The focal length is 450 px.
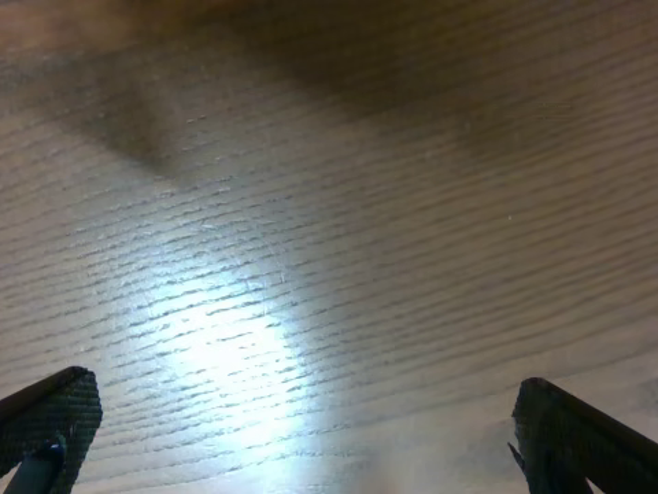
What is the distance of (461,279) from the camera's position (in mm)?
170

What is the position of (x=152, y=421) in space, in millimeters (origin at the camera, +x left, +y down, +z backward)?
(70, 70, -173)

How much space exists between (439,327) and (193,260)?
9.7 centimetres

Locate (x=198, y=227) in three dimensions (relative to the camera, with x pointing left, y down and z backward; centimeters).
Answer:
(4.5, -0.7, -14.9)

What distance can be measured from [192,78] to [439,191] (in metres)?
0.089

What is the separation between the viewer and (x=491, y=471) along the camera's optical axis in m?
0.208

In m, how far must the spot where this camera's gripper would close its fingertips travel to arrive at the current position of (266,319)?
0.072

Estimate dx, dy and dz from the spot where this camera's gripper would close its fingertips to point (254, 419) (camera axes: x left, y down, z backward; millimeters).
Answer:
(25, 35, -84)

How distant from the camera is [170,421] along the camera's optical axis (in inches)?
6.84

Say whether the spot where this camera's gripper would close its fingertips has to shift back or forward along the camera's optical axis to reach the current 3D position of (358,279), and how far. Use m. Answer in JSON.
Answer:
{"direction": "forward", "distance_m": 0.069}

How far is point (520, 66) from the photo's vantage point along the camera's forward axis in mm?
146

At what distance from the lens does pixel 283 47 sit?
134mm

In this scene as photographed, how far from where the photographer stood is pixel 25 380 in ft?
0.520

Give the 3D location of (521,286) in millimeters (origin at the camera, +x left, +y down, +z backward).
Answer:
(-74, 15, -175)

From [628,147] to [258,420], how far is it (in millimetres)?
172

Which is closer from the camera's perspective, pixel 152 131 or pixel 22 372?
pixel 152 131

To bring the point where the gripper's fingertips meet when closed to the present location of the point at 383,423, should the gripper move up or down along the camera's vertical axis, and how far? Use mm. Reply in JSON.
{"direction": "down", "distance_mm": 40}

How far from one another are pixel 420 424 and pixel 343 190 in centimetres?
10.9

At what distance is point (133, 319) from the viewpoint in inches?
6.17

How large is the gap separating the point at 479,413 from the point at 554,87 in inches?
5.21

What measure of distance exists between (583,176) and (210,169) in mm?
131

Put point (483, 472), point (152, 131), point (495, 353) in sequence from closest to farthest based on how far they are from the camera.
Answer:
point (152, 131) → point (495, 353) → point (483, 472)

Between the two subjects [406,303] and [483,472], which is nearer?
[406,303]

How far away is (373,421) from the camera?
0.617 feet

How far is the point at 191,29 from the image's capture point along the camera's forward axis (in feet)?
0.420

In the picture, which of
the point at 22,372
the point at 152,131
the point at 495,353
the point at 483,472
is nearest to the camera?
the point at 152,131

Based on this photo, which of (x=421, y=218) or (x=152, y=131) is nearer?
(x=152, y=131)
